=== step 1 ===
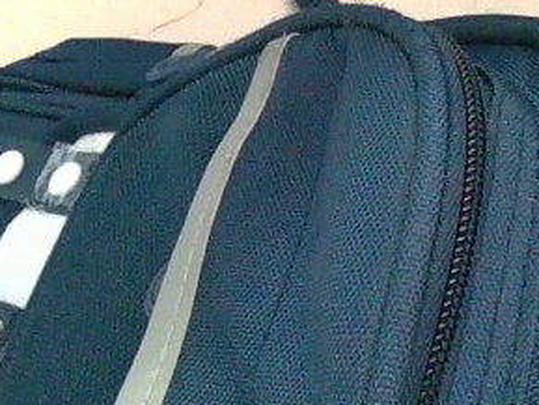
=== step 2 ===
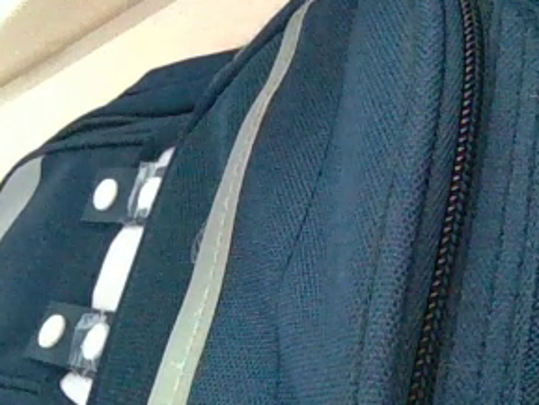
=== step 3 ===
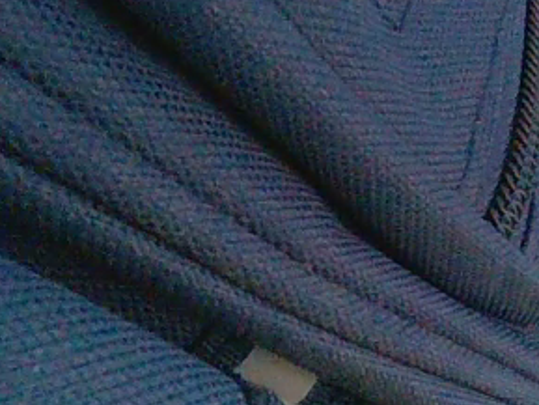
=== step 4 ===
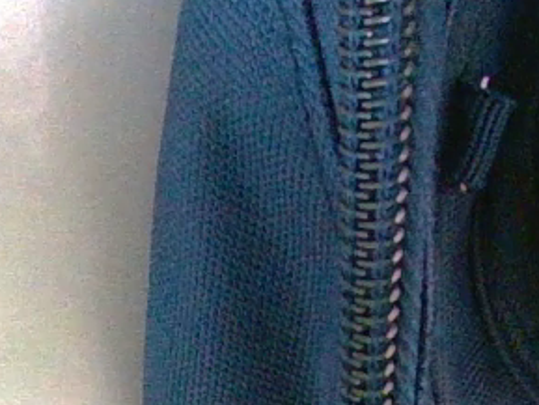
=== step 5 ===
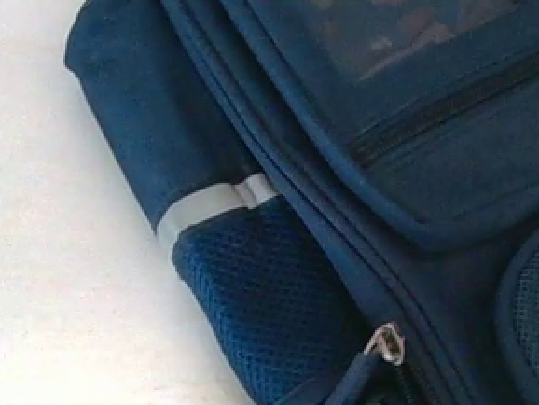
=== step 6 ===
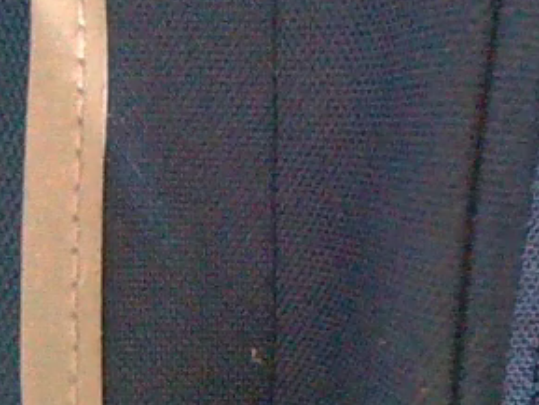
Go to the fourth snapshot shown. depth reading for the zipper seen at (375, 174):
6.4 centimeters
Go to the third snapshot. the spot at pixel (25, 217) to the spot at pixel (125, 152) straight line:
1.1 centimeters
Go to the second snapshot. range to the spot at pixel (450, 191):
11.1 centimeters
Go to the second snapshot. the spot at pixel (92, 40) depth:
53.5 centimeters
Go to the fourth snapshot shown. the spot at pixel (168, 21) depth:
10.2 centimeters
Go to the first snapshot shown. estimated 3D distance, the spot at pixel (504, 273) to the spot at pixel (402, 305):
1.8 centimeters
